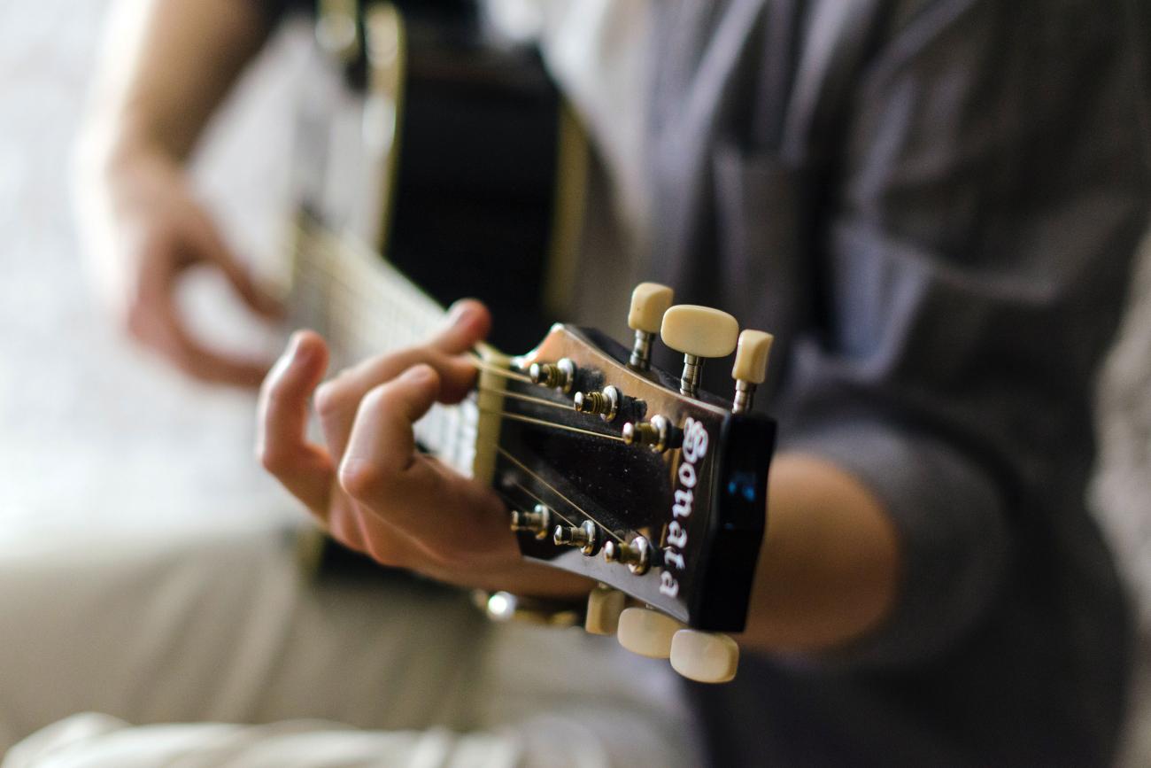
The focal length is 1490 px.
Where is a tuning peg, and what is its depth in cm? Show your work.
Location: (698, 338)
Edges: (687, 395), (703, 306)
Span in pixels = √((703 - 687)² + (395 - 306)²) = 90 px
Physical span ≈ 2.5 cm
Distance = focal length × physical span / span in pixels = 1490 × 2.5 / 90 = 41.4 cm
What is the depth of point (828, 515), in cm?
59.3
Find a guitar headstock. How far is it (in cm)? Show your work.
Location: (639, 467)
Edges: (583, 329), (725, 640)
Span in pixels = √((725 - 583)² + (640 - 329)²) = 342 px
Physical span ≈ 9.8 cm
Distance = focal length × physical span / span in pixels = 1490 × 9.8 / 342 = 42.7 cm
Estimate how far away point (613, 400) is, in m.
0.436
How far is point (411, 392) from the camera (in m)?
0.462
